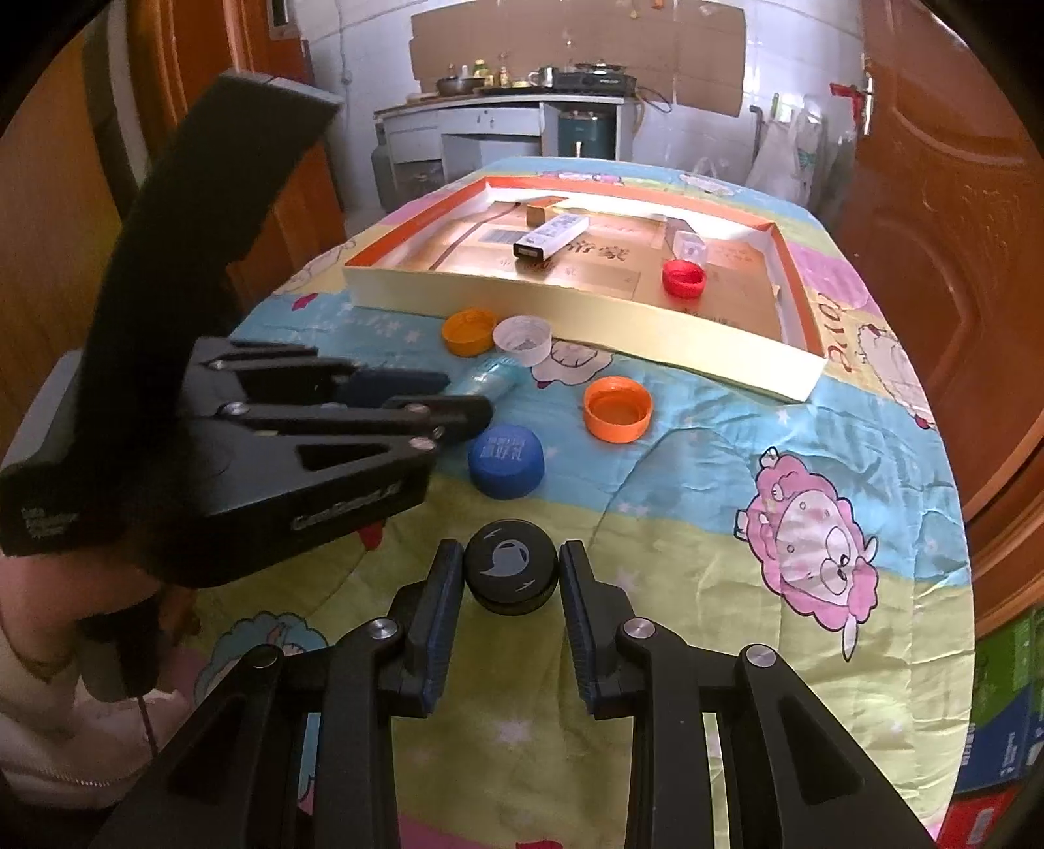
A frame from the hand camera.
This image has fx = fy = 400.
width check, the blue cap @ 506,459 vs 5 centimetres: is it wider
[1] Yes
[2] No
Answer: [2]
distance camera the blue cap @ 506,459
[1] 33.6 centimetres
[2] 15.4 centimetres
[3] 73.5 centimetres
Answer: [2]
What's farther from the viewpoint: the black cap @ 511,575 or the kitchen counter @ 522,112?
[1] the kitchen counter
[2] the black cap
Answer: [1]
